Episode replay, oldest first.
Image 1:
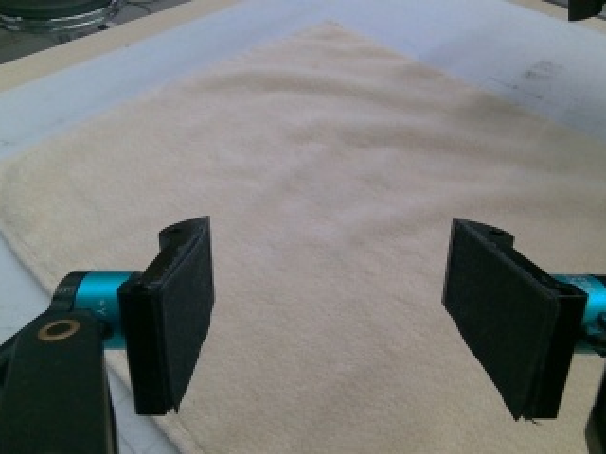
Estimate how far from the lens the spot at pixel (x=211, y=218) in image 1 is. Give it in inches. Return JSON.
{"estimate_in": 10}
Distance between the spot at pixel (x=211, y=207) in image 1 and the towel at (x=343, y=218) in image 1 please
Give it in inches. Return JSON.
{"estimate_in": 3}
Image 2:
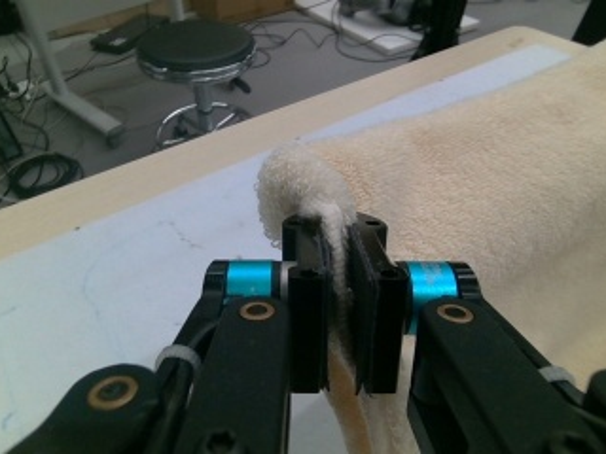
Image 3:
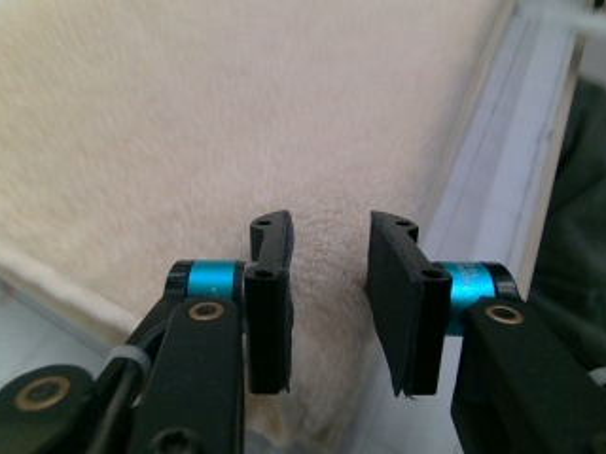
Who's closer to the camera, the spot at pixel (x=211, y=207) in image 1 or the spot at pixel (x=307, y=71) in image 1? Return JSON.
{"estimate": "spot at pixel (x=211, y=207) in image 1"}
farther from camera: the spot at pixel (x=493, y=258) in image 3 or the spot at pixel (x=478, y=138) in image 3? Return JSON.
{"estimate": "spot at pixel (x=478, y=138) in image 3"}
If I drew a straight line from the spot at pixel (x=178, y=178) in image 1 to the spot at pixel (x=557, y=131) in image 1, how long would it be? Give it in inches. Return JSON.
{"estimate_in": 12}
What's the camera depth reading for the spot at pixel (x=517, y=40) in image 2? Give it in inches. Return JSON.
{"estimate_in": 22}
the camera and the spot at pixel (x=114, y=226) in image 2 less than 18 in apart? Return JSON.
{"estimate": true}
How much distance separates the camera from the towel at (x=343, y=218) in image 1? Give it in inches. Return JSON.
{"estimate_in": 10}
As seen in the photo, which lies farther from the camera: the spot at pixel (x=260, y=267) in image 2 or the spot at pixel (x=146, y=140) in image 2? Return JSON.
{"estimate": "spot at pixel (x=146, y=140) in image 2"}
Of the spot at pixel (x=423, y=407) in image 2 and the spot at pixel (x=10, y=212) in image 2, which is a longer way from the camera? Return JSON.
{"estimate": "spot at pixel (x=10, y=212) in image 2"}
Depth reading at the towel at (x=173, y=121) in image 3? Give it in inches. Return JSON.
{"estimate_in": 7}
